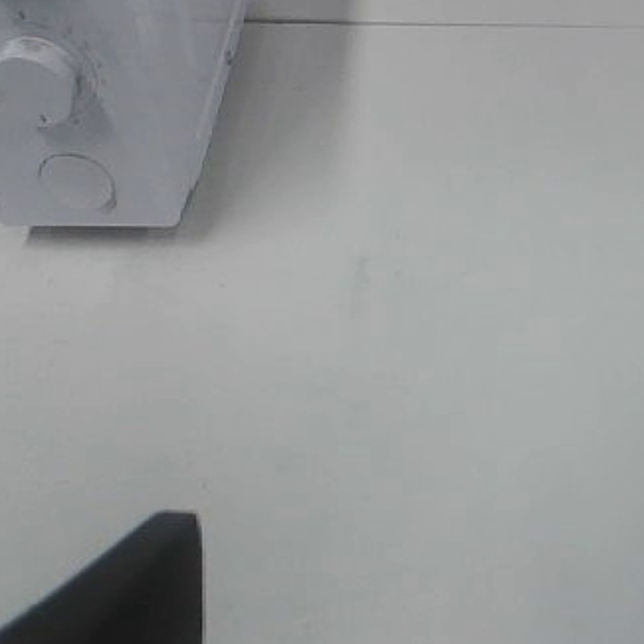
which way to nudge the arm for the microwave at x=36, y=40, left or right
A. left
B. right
A
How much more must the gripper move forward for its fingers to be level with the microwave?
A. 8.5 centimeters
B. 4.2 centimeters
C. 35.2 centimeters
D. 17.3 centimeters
C
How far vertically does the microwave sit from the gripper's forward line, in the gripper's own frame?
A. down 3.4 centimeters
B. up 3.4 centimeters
B
